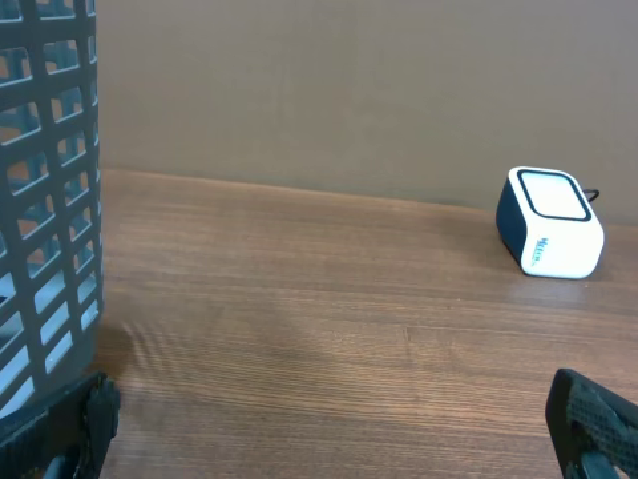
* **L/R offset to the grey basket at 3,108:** Left: 5 inches
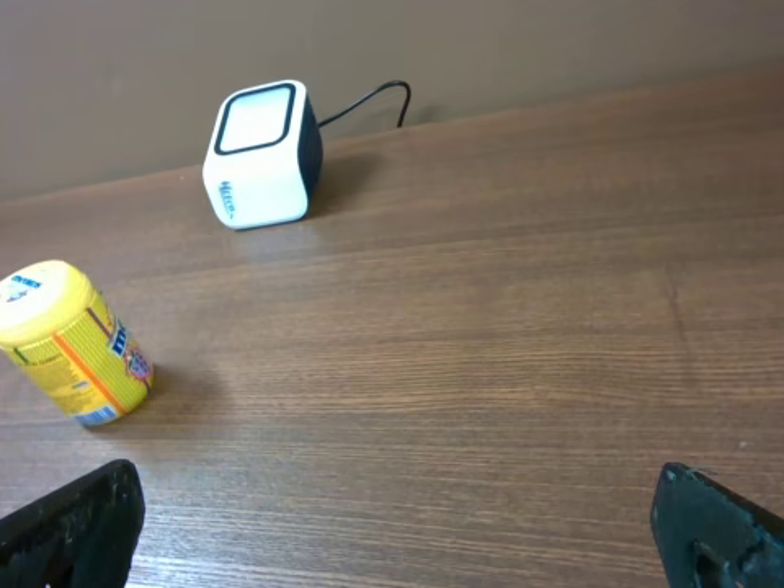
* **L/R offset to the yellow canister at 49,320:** Left: 7 inches
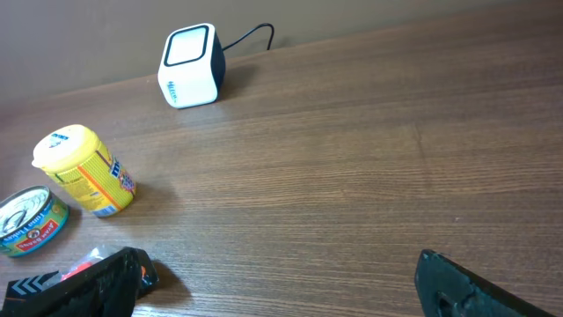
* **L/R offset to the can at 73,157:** Left: 8 inches
